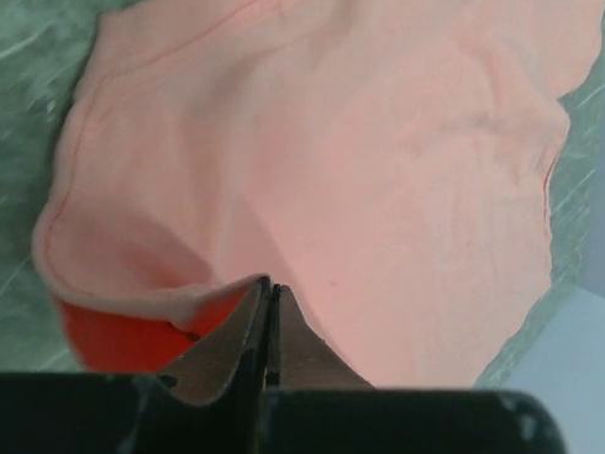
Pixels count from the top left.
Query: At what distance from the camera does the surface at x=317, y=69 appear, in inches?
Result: Its depth is about 9.8 inches.
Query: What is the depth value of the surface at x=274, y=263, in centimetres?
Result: It's about 28.9 centimetres away.
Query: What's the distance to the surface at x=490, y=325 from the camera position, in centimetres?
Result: Roughly 63.9 centimetres.
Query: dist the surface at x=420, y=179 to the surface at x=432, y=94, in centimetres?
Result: Straight line: 6.4 centimetres.
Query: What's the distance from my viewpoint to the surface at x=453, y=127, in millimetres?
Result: About 363 millimetres from the camera.
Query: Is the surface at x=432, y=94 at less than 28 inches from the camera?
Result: Yes
